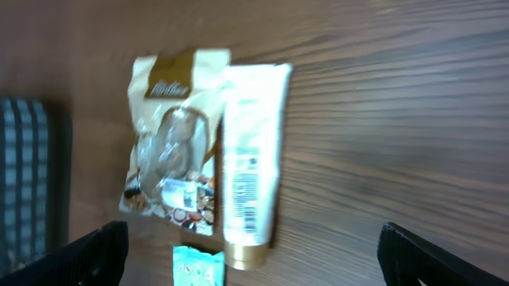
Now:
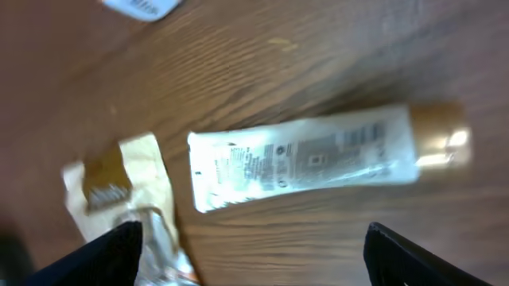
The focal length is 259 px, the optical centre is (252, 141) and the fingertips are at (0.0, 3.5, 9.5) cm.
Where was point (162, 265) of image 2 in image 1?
[189, 166]
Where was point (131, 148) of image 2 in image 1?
[205, 56]
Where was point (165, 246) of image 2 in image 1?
[198, 151]
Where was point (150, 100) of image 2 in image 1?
[238, 22]
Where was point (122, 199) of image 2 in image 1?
[179, 96]
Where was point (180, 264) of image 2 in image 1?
[206, 169]
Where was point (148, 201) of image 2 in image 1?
[200, 105]
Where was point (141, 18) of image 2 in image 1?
out of view
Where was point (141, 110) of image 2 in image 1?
[226, 28]
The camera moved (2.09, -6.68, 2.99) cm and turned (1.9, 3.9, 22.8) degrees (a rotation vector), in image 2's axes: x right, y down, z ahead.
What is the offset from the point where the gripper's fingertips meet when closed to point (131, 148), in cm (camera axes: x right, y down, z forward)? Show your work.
Match in image 1: (205, 56)
Lens distortion: small
Corrected for the turn = (205, 56) rotated by (-1.9, -3.9, -22.8) degrees = (159, 92)
Disparity in y = 92 − 148 = -56 px
Pixels from centre = 92 − 141 = -49 px
Depth = (focal length × move down − pixels from centre × move ahead) / disparity = (259 × (-6.68) − (-49) × 2.99) / (-56) = (-1730.12 − (-146.51)) / (-56) = -1583.61 / (-56) = 28.3 cm
Right of the camera = (x − centre x) × depth / focal length = (131 − 252) × 28.3 / 259 = -13.2 cm
Down from the camera = (y − centre y) × depth / focal length = (148 − 141) × 28.3 / 259 = 0.8 cm
Offset = (right, down, depth) − fingertips = (-13.2, 0.8, 28.3) − (0.0, 3.5, 9.5) = (-13.2, -2.7, 18.8) cm
Between the fingers? no
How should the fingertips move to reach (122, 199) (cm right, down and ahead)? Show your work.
Match in image 1: (179, 96)
Lens distortion: small
Corrected for the turn = (179, 96) rotated by (-1.9, -3.9, -22.8) degrees = (150, 140)
Disparity in y = 140 − 199 = -59 px
Pixels from centre = 140 − 141 = -1 px
Depth = (focal length × move down − pixels from centre × move ahead) / disparity = (259 × (-6.68) − (-1) × 2.99) / (-59) = (-1730.12 − (-2.99)) / (-59) = -1727.13 / (-59) = 29.3 cm
Right of the camera = (x − centre x) × depth / focal length = (122 − 252) × 29.3 / 259 = -14.7 cm
Down from the camera = (y − centre y) × depth / focal length = (199 − 141) × 29.3 / 259 = 6.6 cm
Offset = (right, down, depth) − fingertips = (-14.7, 6.6, 29.3) − (0.0, 3.5, 9.5) = (-14.7, 3.1, 19.8) cm
Between the fingers? no
